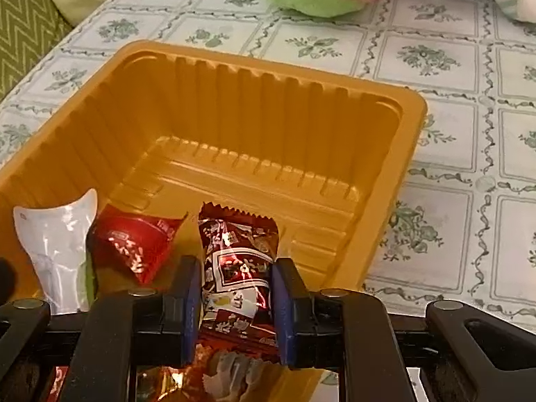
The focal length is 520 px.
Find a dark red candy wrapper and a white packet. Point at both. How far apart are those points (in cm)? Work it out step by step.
Dark red candy wrapper: at (126, 240), depth ~ 28.0 cm
White packet: at (53, 234), depth ~ 27.2 cm
Gap in the image plane ~ 4.0 cm
Depth gap = 28.0 - 27.2 = 0.8 cm
Straight-line distance = sqrt(gap in the image plane**2 + depth gap**2) = sqrt(4.0**2 + 0.8**2) = 4.1 cm
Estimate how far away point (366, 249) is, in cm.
21.4
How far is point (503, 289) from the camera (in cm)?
25.1
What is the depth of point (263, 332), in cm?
12.5
